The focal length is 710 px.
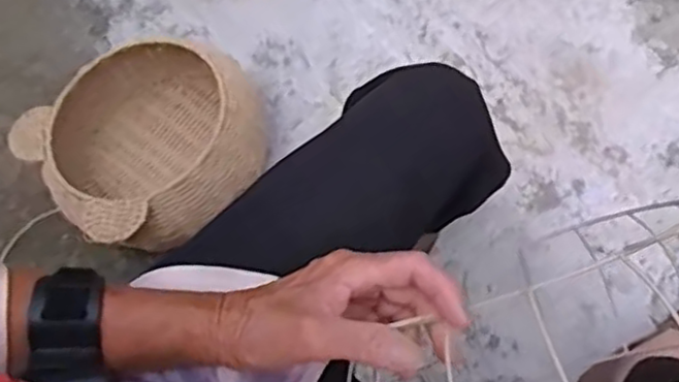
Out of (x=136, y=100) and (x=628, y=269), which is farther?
(x=136, y=100)

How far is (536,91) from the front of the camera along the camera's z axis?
1093 mm

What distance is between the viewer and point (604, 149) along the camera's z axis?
102.9cm

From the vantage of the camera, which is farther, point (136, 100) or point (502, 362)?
point (136, 100)

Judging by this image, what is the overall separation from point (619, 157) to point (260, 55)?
0.581 meters

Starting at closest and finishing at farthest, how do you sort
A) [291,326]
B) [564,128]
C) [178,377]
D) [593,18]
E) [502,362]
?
[291,326] < [178,377] < [502,362] < [564,128] < [593,18]

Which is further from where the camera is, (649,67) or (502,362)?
(649,67)

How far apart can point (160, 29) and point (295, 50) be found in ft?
0.789

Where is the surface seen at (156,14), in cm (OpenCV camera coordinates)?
(-31.5, -30.3, 123.2)

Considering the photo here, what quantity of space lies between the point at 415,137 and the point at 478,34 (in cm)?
68.7

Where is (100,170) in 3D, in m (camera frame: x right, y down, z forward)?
(-0.373, -0.032, 1.127)

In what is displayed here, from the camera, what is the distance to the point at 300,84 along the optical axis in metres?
1.125

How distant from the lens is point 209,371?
1.411 feet

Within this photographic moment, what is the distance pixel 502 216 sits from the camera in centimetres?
99.6

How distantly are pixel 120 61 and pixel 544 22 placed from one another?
67.7 centimetres

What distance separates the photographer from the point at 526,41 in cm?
113.9

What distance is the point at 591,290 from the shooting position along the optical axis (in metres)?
0.925

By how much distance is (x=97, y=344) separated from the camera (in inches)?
15.38

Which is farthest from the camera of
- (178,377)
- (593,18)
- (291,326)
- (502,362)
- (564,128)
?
(593,18)

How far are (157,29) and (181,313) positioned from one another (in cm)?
91.5

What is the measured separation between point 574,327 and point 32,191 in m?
0.795

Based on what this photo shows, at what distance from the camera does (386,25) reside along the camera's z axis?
116.7 cm

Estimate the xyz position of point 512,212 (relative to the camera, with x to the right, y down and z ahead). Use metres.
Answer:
(0.243, 0.030, 0.998)
